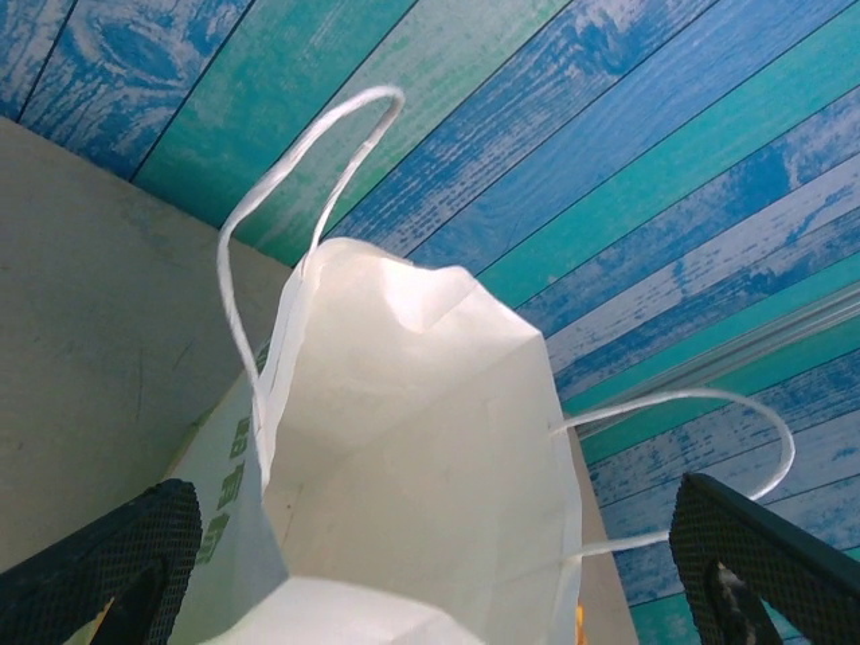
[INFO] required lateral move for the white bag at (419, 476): Left
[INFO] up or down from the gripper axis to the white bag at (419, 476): Down
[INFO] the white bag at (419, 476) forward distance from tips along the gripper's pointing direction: 195mm
